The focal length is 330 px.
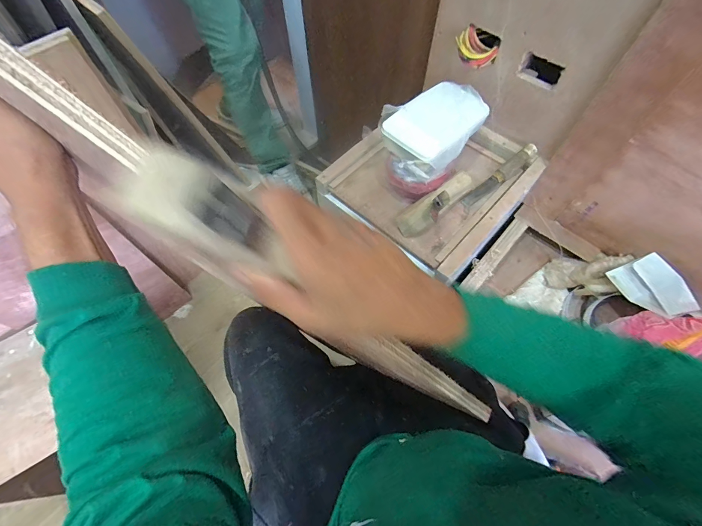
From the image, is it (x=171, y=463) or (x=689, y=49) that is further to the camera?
(x=689, y=49)

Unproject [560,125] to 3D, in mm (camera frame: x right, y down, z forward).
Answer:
(418, -273, 665)

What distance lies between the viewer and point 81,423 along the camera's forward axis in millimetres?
243

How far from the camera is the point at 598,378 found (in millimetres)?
293

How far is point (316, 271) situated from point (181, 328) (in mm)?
1059

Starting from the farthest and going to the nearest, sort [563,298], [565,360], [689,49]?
[563,298] → [689,49] → [565,360]

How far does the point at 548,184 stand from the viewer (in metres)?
0.761

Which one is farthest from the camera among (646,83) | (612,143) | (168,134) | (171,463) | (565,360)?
(168,134)

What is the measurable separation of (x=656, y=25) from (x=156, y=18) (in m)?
1.505

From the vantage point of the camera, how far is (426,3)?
0.718 meters

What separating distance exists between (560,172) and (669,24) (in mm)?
290

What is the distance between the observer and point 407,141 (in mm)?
642

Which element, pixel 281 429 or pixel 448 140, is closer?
pixel 281 429

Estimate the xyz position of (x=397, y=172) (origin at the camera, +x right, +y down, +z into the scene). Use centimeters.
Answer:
(9.5, -18.2, 67.6)

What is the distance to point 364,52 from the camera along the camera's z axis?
938 mm

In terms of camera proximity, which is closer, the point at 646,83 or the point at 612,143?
the point at 646,83

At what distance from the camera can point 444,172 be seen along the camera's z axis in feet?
2.170

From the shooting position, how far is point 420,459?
1.367ft

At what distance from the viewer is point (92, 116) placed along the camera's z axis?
213mm

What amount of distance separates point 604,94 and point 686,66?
0.339 feet

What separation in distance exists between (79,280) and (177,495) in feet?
0.572

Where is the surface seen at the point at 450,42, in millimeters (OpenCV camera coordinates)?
(212, -468, 709)

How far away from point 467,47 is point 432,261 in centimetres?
44.2
